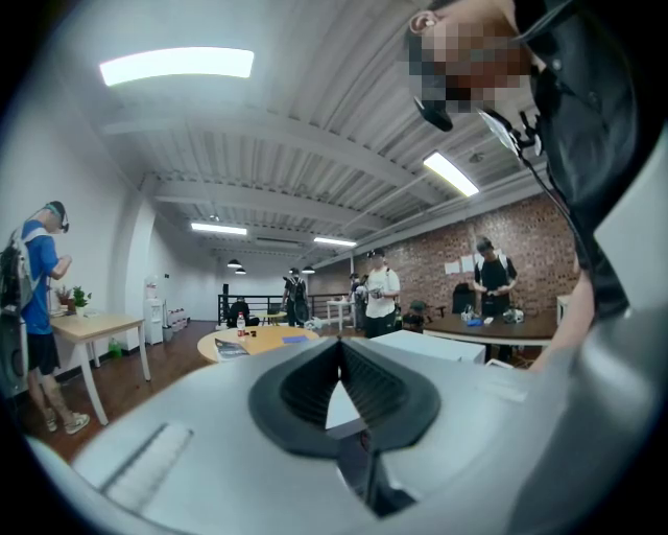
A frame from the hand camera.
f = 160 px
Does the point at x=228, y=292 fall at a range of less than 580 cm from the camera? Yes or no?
yes
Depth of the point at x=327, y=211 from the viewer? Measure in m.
Somewhere near 3.006 m.
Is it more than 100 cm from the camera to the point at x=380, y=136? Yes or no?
yes
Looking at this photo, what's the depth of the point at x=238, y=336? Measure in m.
Approximately 1.050 m.
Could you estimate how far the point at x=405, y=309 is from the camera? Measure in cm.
Depth: 340.2 cm.
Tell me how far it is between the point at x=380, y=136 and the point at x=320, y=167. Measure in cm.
About 92.7 cm apart.
